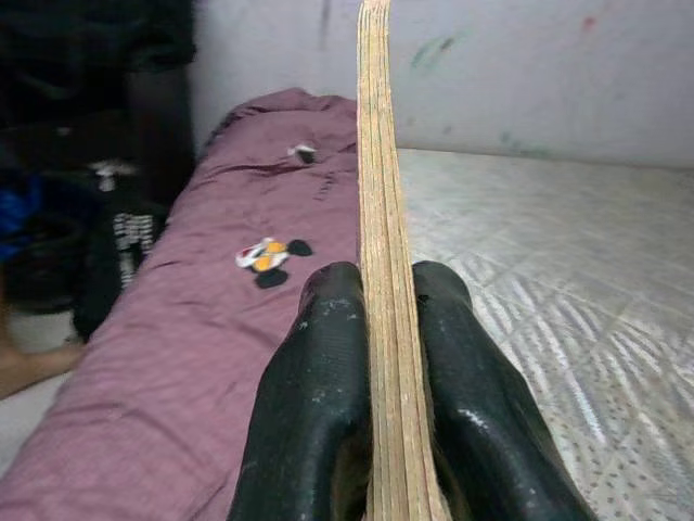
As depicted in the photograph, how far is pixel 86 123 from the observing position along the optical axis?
960 mm

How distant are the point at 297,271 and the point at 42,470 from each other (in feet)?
1.350

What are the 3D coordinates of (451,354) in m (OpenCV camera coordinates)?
(0.016, 0.014, 0.067)

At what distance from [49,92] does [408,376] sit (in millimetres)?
1101

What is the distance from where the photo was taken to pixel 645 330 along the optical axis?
0.693 meters

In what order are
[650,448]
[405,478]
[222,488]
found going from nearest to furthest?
[405,478] < [222,488] < [650,448]

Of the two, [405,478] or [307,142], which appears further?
[307,142]

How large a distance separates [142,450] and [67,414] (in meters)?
0.112

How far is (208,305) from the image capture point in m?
0.652

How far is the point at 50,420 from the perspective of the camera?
1.595 feet

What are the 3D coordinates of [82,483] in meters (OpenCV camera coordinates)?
(-0.254, 0.212, 0.418)

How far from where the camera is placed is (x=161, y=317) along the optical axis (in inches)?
24.63

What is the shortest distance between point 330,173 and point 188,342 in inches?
22.46

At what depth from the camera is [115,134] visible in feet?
3.203

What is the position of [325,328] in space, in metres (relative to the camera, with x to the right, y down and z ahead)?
(-0.004, 0.011, 0.069)

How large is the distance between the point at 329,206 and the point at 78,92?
1.886 ft

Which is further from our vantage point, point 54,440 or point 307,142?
point 307,142

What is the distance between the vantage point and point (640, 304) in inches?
29.58

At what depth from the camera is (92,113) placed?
0.951m

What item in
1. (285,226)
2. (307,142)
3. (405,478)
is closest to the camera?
(405,478)

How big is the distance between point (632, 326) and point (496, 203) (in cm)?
43.7

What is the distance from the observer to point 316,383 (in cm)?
6.1

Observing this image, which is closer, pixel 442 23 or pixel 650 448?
pixel 650 448
